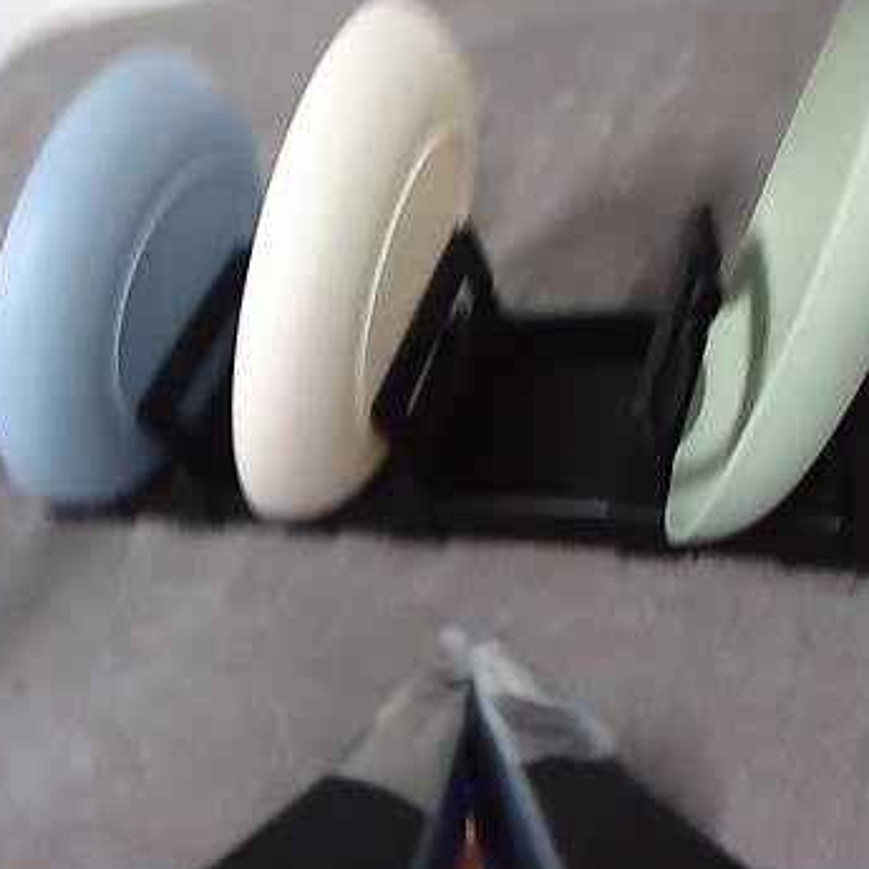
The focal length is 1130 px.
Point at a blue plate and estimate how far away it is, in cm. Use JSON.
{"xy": [137, 205], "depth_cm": 40.9}
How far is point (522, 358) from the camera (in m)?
0.501
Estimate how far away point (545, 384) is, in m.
0.488
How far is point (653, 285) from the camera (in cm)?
50.6
